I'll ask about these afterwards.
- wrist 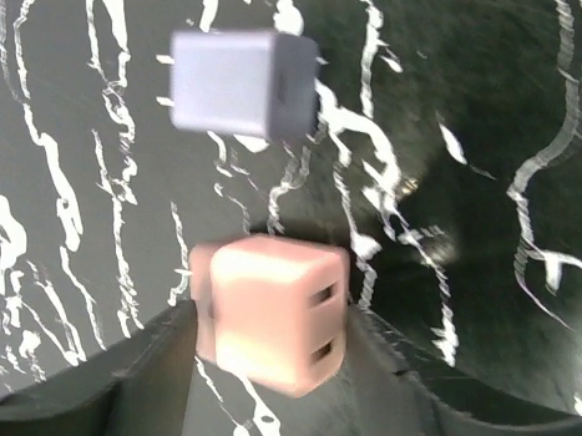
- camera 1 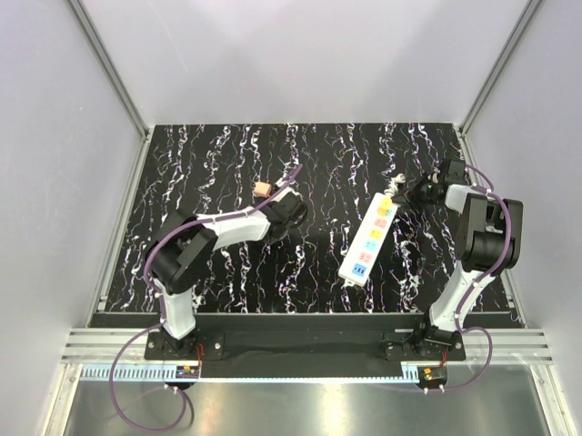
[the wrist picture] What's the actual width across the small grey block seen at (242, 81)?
The breadth of the small grey block seen at (242, 81) is about 1.1 inches.

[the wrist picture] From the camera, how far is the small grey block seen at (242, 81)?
Looking through the camera, the small grey block seen at (242, 81) is about 5.0 inches away.

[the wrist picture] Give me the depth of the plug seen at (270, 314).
The plug seen at (270, 314) appears at a camera distance of 5.4 inches.

